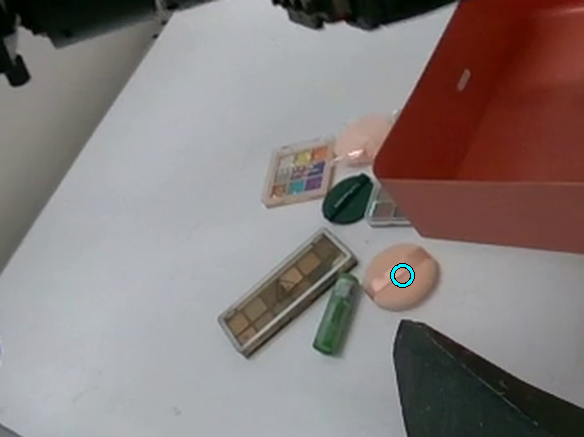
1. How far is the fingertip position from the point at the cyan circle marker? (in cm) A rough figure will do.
about 43 cm
